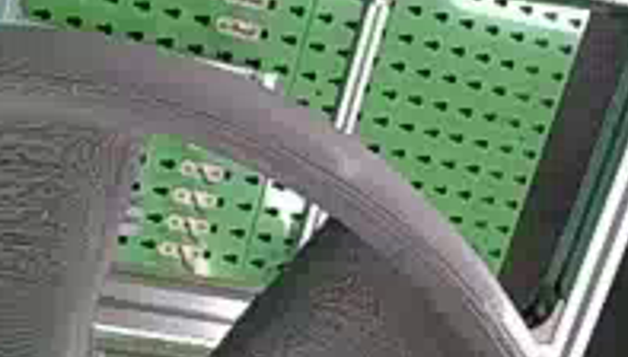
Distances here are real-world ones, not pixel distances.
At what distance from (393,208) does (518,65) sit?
3.892ft

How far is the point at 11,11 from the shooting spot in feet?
3.155

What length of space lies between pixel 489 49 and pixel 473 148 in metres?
0.180

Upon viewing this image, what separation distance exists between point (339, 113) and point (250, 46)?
0.452 meters

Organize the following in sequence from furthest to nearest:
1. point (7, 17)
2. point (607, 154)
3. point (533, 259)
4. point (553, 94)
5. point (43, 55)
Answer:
point (533, 259), point (553, 94), point (7, 17), point (607, 154), point (43, 55)

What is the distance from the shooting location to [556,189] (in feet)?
4.641

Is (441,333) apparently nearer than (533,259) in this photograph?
Yes

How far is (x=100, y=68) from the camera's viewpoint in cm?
12.9

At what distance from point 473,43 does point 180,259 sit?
2.085ft

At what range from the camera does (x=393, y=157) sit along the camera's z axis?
1.256 m

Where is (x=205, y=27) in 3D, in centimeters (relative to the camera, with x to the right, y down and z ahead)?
(-17.7, -24.6, 109.0)

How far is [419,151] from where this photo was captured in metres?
1.265

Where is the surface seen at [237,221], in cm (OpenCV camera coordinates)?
(-13.7, 7.4, 121.2)

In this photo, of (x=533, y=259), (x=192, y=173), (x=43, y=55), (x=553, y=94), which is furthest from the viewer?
(x=533, y=259)

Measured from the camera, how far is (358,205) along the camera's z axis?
0.144 meters

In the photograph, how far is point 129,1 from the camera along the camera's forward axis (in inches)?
41.06

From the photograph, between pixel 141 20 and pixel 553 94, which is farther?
pixel 553 94

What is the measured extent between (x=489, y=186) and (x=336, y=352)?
3.877ft

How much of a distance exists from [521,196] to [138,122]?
129.2 centimetres

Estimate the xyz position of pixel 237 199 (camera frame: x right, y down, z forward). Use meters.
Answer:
(-0.136, 0.035, 1.199)

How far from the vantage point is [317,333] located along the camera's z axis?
185mm

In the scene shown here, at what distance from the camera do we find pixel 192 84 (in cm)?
13.4

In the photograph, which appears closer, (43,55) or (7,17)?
(43,55)
